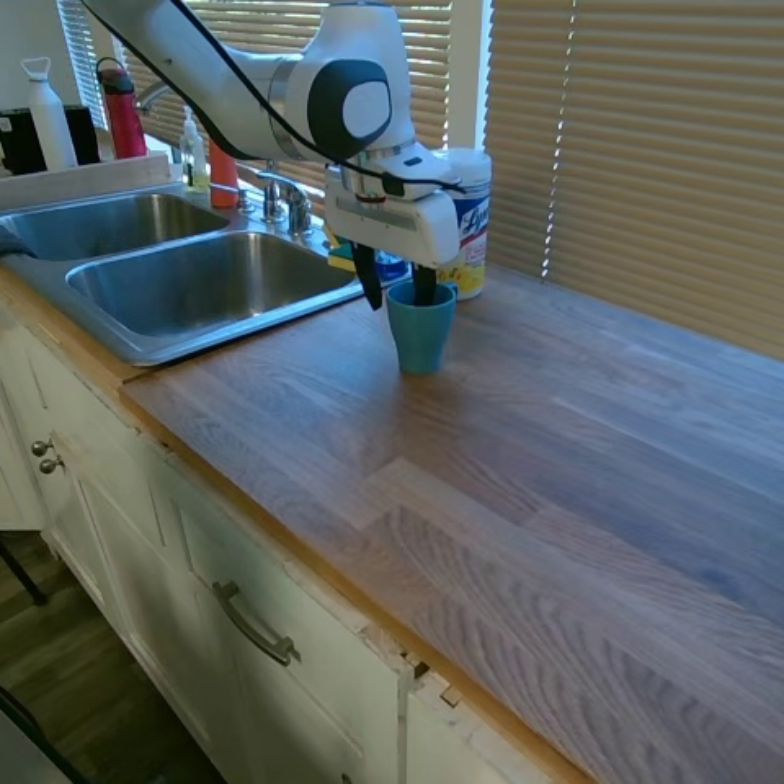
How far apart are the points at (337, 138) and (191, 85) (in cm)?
13.9
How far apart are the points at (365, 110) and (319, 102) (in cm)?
4.8
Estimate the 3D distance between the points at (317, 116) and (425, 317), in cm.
28.3
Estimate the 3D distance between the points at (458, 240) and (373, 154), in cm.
12.5
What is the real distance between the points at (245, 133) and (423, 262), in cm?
22.2
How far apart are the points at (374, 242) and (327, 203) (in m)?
0.09
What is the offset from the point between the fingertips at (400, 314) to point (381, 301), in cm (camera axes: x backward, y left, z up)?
-2.4, 2.6, 2.0
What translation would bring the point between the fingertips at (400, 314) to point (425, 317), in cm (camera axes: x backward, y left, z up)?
4.1, -3.0, -0.9
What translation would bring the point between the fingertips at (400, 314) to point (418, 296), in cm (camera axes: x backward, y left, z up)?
6.5, -2.1, 1.3
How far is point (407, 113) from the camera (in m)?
0.66
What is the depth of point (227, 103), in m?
0.60
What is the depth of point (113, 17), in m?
0.47
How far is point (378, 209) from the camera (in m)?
0.73
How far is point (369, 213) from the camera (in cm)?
74.1
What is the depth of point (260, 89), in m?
0.58
